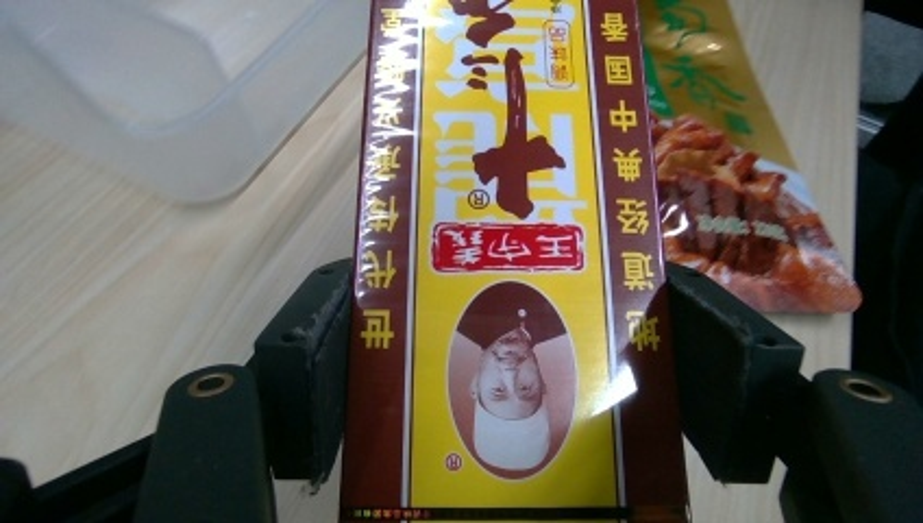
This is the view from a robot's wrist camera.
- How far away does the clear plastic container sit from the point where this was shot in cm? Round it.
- 21 cm
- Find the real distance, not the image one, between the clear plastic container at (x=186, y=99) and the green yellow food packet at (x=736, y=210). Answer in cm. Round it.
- 25 cm
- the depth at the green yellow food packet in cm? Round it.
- 20 cm
